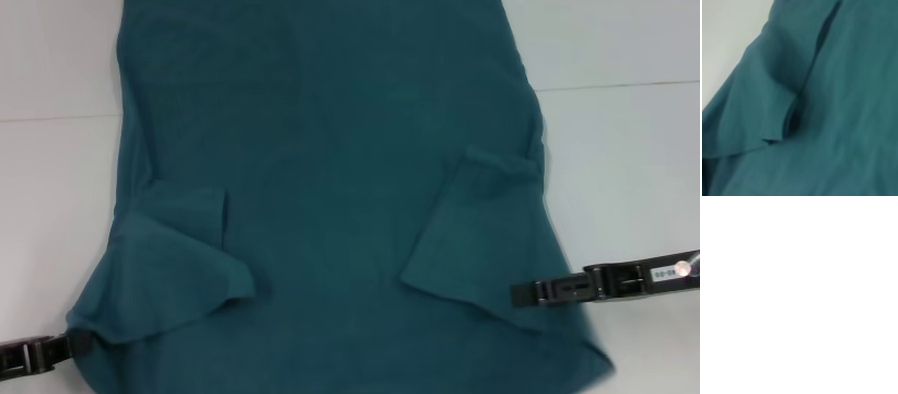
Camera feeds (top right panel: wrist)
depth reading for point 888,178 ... 32.4 cm
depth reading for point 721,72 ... 60.5 cm
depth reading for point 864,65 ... 39.3 cm
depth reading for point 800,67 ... 46.0 cm
